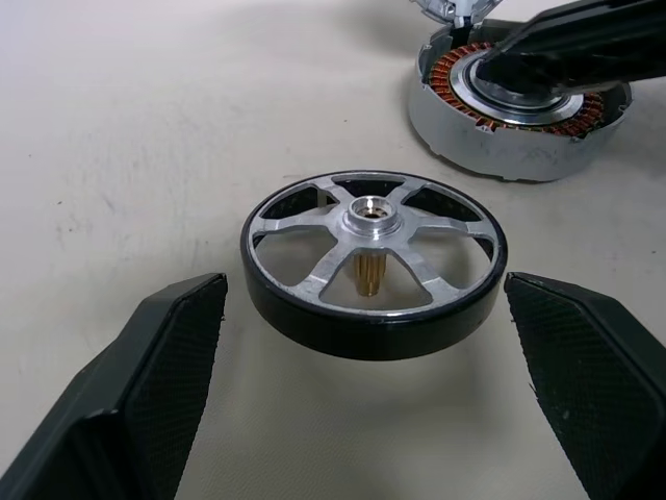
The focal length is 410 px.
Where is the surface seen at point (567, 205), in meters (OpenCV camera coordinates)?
(0.098, -0.019, 0.169)

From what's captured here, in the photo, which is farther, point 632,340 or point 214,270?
point 214,270

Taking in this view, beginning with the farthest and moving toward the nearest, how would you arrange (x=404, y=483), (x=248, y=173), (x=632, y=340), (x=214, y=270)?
(x=248, y=173) → (x=214, y=270) → (x=404, y=483) → (x=632, y=340)

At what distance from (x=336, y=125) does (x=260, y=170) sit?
46 mm

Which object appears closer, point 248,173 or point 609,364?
point 609,364

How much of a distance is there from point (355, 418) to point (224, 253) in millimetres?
76

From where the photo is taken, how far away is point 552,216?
0.165 m

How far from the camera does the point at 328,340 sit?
0.340 feet

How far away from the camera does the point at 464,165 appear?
17.5 centimetres

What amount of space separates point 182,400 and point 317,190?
91 millimetres

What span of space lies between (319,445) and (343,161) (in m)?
0.117

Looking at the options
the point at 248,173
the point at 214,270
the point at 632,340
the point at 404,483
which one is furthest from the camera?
the point at 248,173

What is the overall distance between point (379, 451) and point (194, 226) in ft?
0.349

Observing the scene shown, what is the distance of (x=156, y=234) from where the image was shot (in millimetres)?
160

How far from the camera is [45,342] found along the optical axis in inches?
5.21

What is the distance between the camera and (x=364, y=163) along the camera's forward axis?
0.183 metres

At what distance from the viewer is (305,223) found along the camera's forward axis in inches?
5.14

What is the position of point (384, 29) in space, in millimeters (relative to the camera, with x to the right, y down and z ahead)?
(32, -136, 248)

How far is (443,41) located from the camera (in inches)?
7.89

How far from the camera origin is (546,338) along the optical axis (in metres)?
0.084

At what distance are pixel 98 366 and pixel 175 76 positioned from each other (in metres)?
0.205

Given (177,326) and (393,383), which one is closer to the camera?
(177,326)

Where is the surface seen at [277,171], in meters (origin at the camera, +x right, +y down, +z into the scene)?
(-0.024, -0.035, 0.179)
